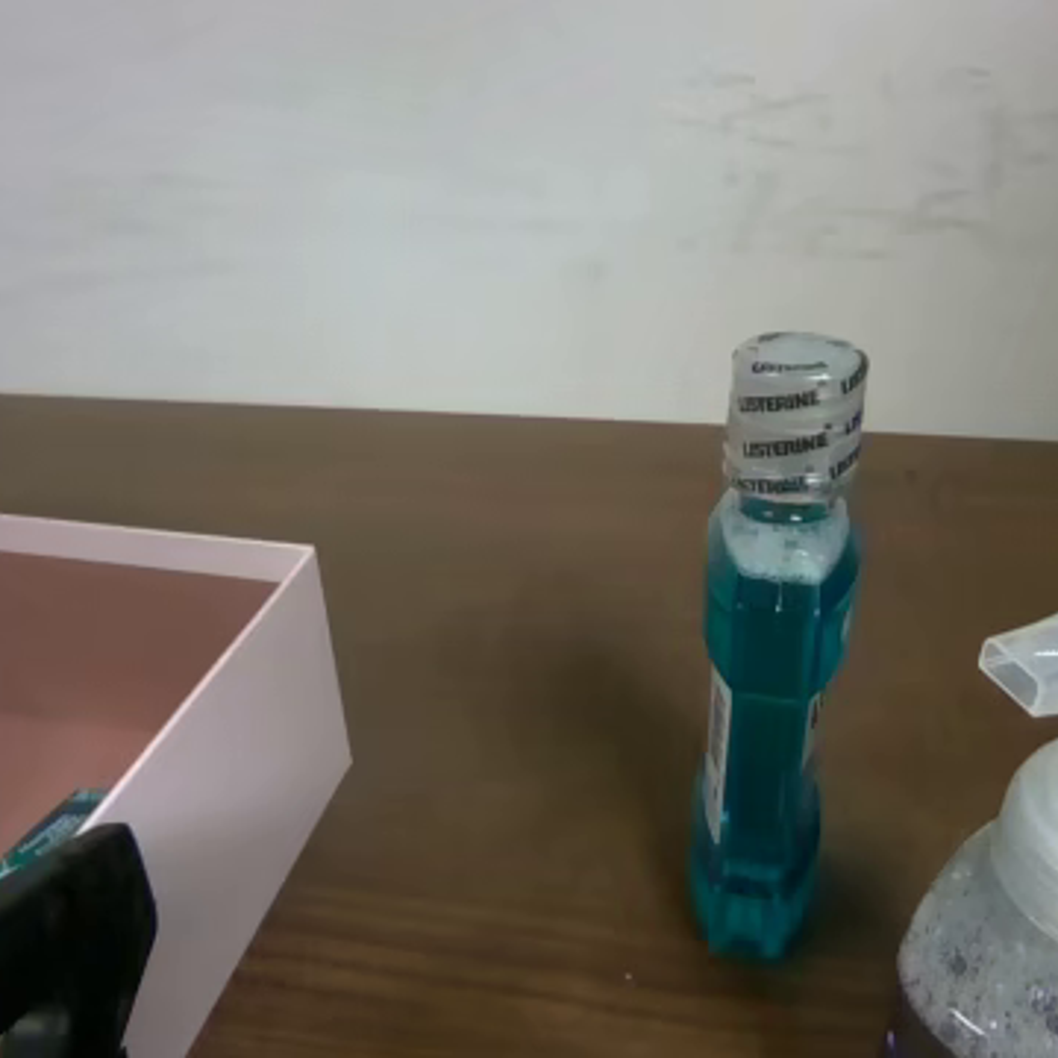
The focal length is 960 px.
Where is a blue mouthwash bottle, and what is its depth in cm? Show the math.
Position in the image: (780, 533)
Endpoints: (707, 641), (842, 648)
Span in the image = sqrt((842 - 707)**2 + (648 - 641)**2) = 135 px
True span ~ 3.2 cm
Depth = focal length * true span / span in the image = 960 * 3.2 / 135 = 22.8 cm
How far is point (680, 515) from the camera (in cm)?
52.0
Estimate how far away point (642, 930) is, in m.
0.289
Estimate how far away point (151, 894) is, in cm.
8.8
